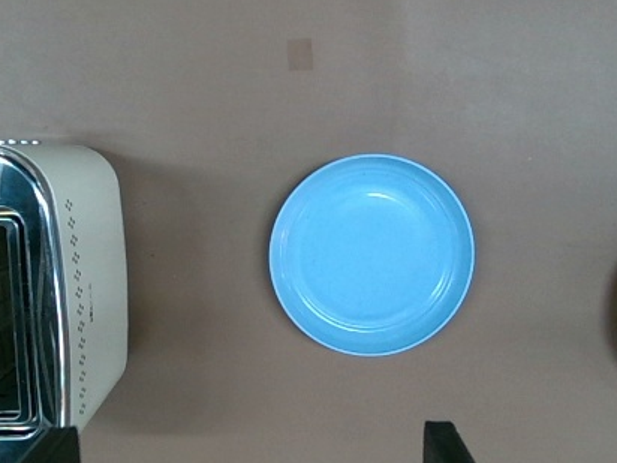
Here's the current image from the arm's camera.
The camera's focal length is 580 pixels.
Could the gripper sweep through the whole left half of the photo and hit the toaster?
yes

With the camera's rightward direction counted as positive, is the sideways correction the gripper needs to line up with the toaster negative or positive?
negative

